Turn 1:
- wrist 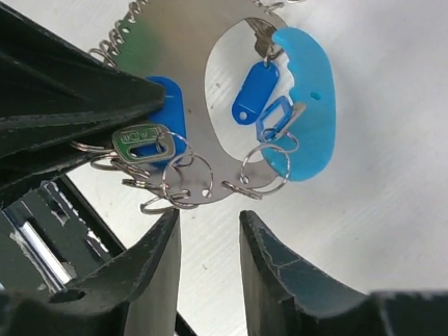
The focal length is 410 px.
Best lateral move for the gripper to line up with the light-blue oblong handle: right.
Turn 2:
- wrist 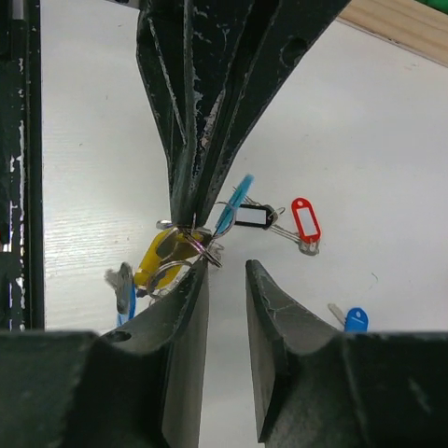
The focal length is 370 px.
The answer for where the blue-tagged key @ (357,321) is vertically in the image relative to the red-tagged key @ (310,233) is down.
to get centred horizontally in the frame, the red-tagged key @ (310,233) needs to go left.
